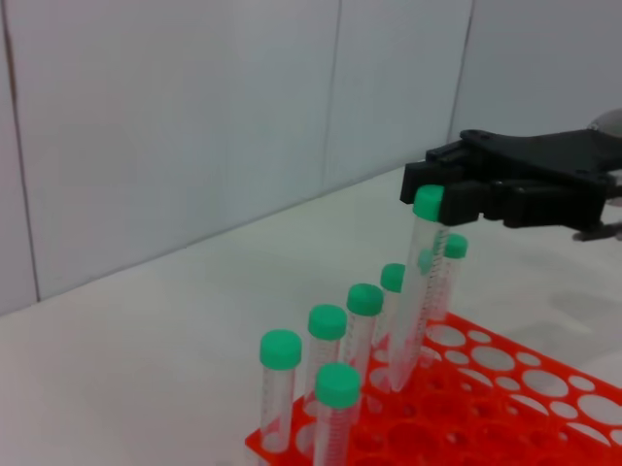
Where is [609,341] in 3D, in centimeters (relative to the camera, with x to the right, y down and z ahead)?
(27.8, 9.6, 54.4)

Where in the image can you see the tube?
(420, 282)

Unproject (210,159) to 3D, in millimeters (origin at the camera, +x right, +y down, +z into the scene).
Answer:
(-99, -80, 621)

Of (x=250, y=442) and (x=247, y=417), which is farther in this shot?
(x=247, y=417)

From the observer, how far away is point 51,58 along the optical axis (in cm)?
45.7

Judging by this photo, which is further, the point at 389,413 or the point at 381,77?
the point at 381,77

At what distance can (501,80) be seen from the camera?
0.99m

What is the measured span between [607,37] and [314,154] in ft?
1.58

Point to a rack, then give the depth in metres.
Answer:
(505, 409), 0.368 metres

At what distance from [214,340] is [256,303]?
0.07 metres

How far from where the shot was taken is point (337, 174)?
82.1cm

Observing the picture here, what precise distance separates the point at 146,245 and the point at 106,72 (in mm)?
175

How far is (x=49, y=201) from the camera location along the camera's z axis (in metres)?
0.50

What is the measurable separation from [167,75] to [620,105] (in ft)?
2.27

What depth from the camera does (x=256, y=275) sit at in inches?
23.34

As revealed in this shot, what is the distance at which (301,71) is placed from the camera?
0.69 m

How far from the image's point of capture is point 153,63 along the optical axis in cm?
52.9

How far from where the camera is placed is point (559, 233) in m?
0.76

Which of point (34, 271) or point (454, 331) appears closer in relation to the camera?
point (454, 331)
